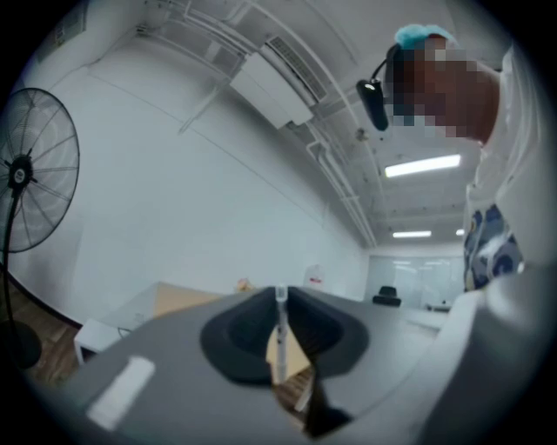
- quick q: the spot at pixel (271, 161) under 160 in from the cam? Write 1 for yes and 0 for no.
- 1
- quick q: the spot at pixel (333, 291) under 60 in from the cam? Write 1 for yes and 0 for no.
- 0
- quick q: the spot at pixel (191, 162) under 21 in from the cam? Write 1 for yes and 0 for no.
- 0
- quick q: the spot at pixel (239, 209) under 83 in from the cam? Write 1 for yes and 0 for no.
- 1
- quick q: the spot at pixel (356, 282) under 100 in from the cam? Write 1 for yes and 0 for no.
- 0
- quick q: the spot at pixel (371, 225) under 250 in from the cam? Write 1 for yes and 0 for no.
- 1
